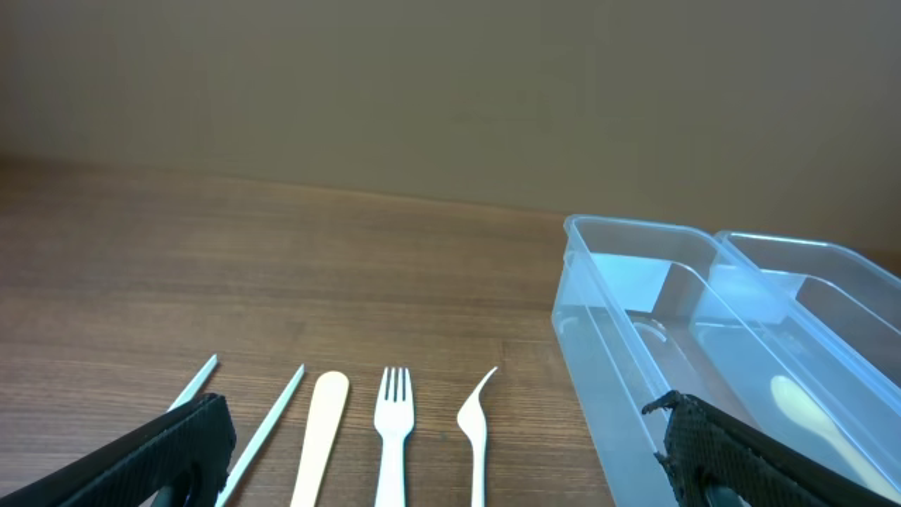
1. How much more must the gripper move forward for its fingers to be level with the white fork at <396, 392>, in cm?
17.5 cm
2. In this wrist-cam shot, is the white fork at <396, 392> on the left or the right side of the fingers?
left
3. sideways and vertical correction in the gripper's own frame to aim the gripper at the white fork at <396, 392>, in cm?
left: 3.9 cm / down: 15.5 cm
